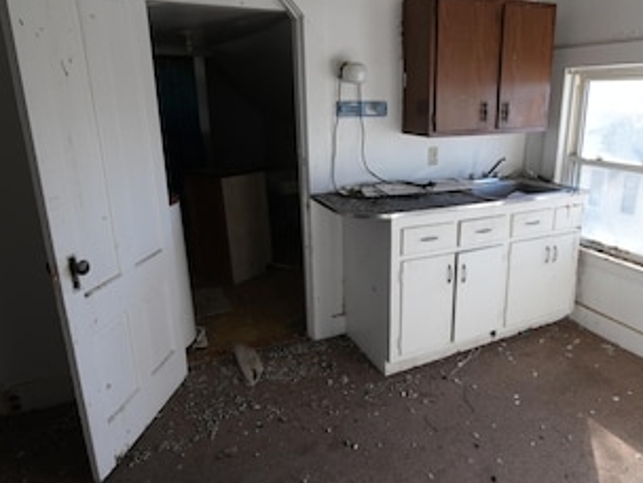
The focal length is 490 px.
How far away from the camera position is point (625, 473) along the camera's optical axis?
186 centimetres

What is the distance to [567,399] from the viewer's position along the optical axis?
232 cm

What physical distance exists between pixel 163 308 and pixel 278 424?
797mm

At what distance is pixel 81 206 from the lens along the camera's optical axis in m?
1.95

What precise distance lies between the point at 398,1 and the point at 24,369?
268cm

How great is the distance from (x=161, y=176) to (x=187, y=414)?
1.14 metres

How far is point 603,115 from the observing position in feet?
9.25

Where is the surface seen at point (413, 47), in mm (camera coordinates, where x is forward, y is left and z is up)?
(2686, -550, 1104)

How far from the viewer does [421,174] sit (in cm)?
304

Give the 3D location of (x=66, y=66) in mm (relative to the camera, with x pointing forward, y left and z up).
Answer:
(1888, 886, 636)

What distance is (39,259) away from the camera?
2435 millimetres

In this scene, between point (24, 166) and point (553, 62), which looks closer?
point (24, 166)

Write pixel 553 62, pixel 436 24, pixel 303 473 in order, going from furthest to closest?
pixel 553 62 > pixel 436 24 > pixel 303 473

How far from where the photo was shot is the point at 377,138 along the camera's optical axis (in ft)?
9.48

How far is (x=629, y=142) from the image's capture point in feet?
8.80

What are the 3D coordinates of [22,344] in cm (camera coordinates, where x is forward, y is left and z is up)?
(251, 134, -46)

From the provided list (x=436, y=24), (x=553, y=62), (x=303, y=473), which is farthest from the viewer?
(x=553, y=62)

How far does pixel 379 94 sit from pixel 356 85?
16 centimetres

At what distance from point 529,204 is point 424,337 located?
97 centimetres

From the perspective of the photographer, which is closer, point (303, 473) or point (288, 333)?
point (303, 473)

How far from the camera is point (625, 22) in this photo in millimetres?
2492

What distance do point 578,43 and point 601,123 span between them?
1.70ft

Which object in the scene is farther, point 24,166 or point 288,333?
point 288,333
